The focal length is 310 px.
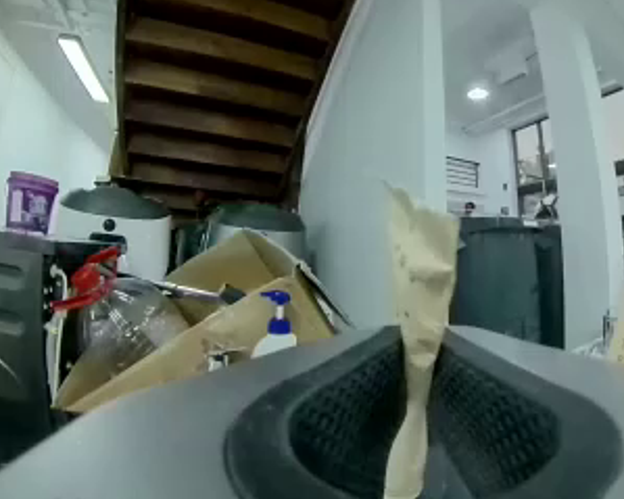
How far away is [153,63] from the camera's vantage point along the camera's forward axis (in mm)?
1723

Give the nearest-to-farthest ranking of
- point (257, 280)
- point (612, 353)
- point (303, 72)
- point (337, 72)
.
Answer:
point (612, 353)
point (257, 280)
point (303, 72)
point (337, 72)

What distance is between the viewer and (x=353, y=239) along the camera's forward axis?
1554 mm

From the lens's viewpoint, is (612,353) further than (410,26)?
No

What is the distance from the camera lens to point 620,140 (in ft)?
10.770

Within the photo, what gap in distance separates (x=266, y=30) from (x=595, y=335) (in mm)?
2352

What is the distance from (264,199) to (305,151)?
21.18 inches

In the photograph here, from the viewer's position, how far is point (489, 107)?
553.3 cm

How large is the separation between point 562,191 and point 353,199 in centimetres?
106.4

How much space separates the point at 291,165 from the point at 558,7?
212.6cm

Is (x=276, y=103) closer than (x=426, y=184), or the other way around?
(x=426, y=184)

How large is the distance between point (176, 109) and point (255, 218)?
105.4cm

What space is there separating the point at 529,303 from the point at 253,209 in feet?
4.537

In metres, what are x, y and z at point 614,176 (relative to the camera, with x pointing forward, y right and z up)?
(1.026, 1.436, 0.292)

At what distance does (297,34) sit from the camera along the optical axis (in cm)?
158.1

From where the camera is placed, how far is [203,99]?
1.976m

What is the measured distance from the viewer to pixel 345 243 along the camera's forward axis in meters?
1.654

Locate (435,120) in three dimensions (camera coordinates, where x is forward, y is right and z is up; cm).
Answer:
(98.3, 42.1, 45.6)

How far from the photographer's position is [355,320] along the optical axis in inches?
59.23

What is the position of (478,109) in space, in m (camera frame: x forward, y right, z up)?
(5.537, 3.452, 2.941)

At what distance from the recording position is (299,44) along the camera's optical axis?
5.501 feet

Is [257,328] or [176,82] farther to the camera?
[176,82]

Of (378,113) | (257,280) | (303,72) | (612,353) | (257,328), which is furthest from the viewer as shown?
(303,72)
